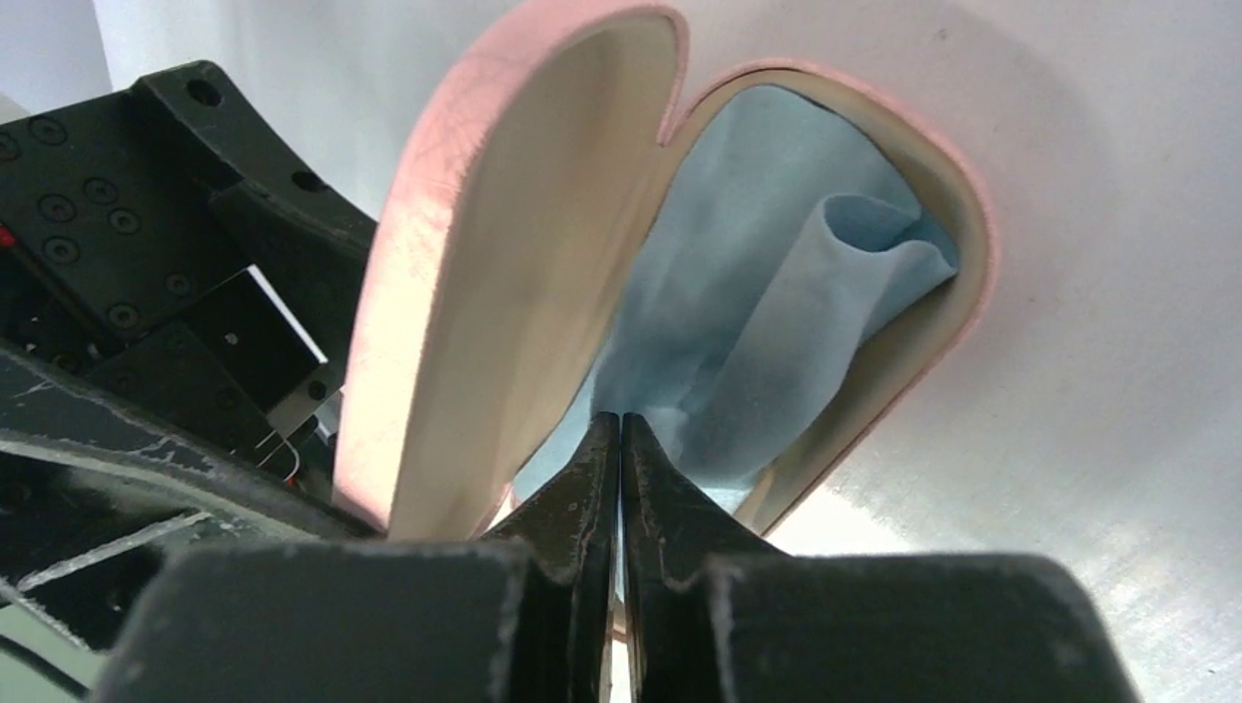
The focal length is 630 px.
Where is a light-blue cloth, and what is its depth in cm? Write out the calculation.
Location: (765, 286)
Edges: (634, 263), (807, 424)
Size in the image = sqrt((807 - 634)^2 + (424 - 263)^2) = 236 px
Physical size ≈ 4.5 cm
Depth = focal length * physical size / size in the image = 630 * 4.5 / 236 = 12.0 cm
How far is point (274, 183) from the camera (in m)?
0.157
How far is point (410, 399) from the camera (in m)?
0.083
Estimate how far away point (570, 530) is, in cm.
8.0
